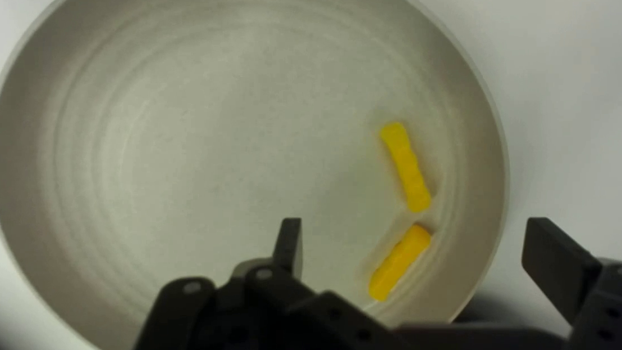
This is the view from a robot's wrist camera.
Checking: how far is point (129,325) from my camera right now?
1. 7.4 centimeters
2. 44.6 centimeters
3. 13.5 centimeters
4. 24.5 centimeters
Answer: 4. 24.5 centimeters
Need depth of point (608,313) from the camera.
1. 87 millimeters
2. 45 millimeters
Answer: 1. 87 millimeters
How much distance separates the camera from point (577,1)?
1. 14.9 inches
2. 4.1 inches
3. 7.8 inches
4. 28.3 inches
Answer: 3. 7.8 inches
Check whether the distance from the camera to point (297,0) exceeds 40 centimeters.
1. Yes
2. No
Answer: 2. No
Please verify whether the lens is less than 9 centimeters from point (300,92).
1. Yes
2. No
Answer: 2. No
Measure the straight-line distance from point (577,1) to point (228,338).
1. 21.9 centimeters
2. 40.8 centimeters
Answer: 1. 21.9 centimeters
